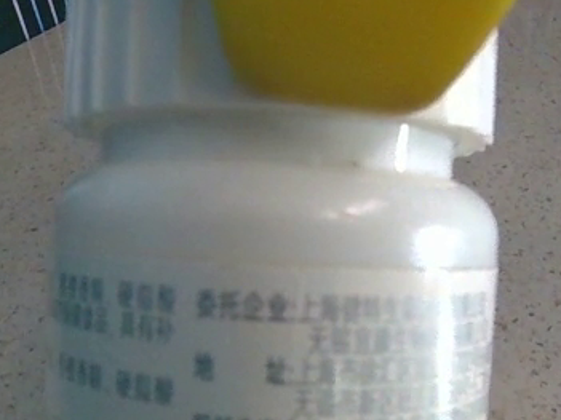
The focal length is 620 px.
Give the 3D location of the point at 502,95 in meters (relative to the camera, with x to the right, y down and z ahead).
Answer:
(0.140, -0.072, 0.407)

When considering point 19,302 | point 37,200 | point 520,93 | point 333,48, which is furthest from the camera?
point 520,93

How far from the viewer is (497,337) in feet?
0.811

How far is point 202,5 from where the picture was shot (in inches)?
1.96

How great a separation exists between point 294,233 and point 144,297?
13 mm

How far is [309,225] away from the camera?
0.159 feet

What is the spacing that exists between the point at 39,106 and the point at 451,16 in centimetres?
45.0

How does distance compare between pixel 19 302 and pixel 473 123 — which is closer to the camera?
pixel 473 123

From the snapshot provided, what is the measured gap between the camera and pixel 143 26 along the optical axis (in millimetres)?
51

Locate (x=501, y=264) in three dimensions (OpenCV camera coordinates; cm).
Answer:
(9.8, 2.5, 28.1)

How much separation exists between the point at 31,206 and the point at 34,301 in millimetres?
80

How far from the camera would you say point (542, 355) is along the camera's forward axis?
0.239 metres

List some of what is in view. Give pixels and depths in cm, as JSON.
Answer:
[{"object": "white bottle", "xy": [277, 404], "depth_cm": 4.7}]

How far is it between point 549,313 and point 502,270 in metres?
0.029

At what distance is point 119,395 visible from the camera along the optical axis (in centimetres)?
4.9

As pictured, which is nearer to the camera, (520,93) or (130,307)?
(130,307)

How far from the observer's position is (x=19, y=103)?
45.3 cm

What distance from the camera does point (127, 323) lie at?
0.049 m
